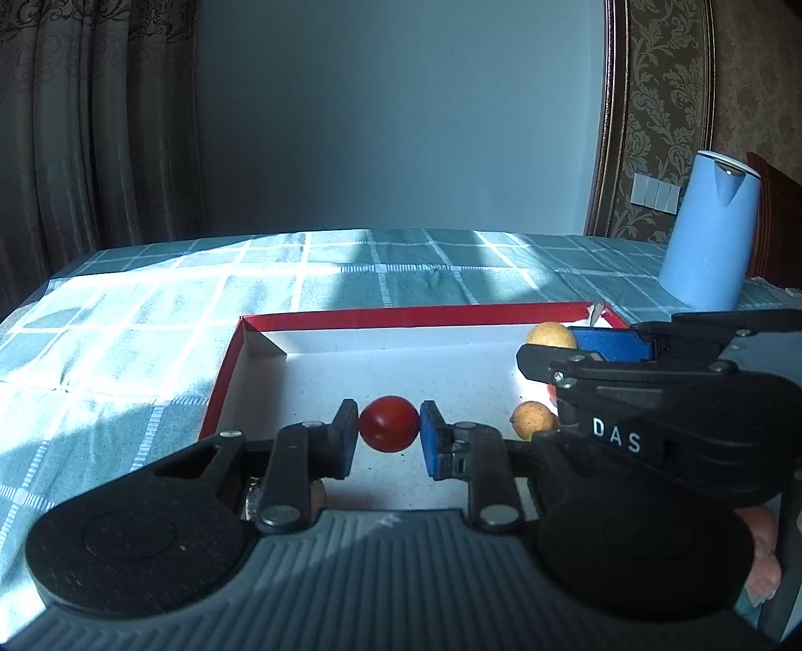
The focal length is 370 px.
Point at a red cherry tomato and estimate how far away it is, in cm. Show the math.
Pixel: (388, 421)
Edge pixels: (369, 404), (409, 444)
Size in pixels = sqrt((409 - 369)**2 + (444 - 404)**2) = 57 px
Physical size ~ 2.2 cm
Depth = focal length * physical size / size in pixels = 370 * 2.2 / 57 = 14.3 cm
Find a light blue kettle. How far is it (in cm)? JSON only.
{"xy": [706, 263], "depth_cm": 38.7}
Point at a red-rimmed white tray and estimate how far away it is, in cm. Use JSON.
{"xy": [288, 369], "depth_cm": 26.8}
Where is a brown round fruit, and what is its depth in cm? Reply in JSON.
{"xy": [530, 419], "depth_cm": 20.8}
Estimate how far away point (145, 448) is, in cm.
18.9
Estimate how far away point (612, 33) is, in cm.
63.8
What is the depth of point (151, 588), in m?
0.035
